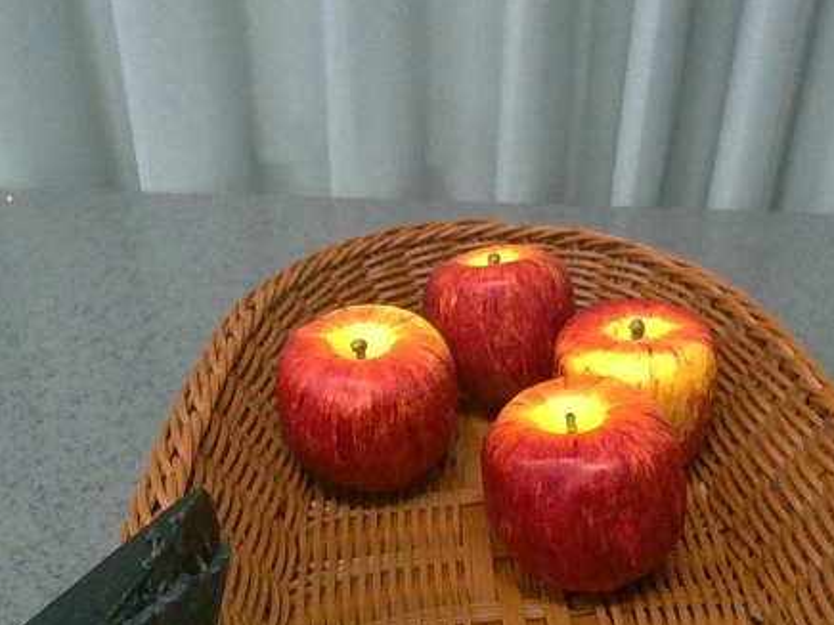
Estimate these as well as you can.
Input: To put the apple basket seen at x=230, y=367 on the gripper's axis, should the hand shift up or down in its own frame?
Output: down
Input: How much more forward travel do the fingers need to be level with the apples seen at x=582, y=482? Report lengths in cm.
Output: 10.7
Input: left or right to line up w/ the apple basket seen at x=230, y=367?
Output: left
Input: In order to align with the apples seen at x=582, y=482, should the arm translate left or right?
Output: right
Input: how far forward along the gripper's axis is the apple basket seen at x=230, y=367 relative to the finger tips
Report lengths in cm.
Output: 17.4
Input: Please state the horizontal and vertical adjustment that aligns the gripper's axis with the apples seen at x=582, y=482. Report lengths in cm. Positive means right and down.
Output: 3.0, 8.8
